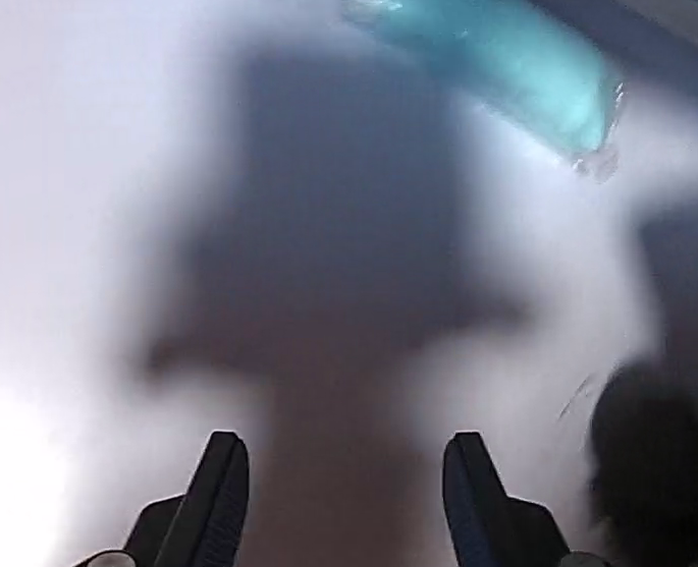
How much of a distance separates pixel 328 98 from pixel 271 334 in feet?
0.256

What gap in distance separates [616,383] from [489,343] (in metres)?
0.065

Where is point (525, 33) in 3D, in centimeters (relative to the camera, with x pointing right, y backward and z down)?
(6.1, -19.9, -8.7)

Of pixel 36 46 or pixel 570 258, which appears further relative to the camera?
pixel 570 258

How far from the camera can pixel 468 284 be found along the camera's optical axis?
213 millimetres

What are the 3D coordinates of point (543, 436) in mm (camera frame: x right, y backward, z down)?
(72, -221, 57)

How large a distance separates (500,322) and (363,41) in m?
0.109

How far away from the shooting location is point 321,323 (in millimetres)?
194

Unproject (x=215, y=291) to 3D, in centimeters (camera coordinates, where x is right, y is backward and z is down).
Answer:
(-3.9, -18.2, 0.2)

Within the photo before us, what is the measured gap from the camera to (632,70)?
0.800 feet

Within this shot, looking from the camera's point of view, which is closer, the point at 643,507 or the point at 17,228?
the point at 17,228

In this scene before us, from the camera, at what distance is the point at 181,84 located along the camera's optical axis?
181 mm

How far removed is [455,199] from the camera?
8.37 inches

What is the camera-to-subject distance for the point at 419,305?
0.675 ft

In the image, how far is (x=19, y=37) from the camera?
0.164 meters

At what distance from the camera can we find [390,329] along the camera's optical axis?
0.202 metres

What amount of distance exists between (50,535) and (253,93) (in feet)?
0.489

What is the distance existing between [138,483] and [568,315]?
6.40 inches

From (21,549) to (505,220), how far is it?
19.4cm

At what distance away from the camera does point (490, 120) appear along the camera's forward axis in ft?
0.720

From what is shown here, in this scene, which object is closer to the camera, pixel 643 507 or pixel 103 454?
pixel 103 454
